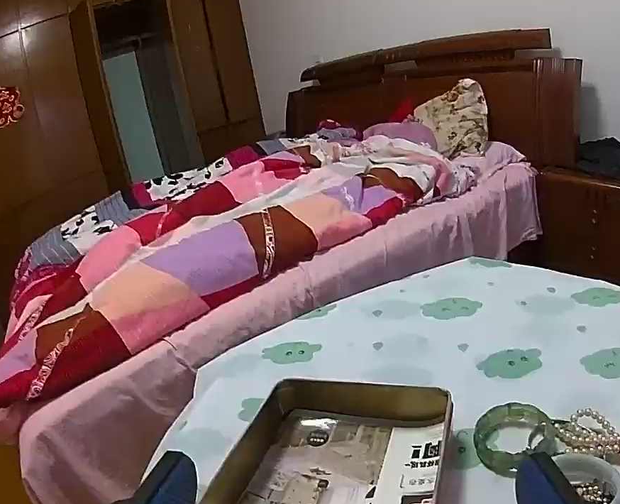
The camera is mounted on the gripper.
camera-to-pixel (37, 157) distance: 2.70 m
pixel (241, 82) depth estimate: 3.57 m
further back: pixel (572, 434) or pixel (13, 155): Pixel (13, 155)
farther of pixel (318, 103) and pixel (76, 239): Pixel (318, 103)
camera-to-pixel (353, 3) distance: 2.49 m
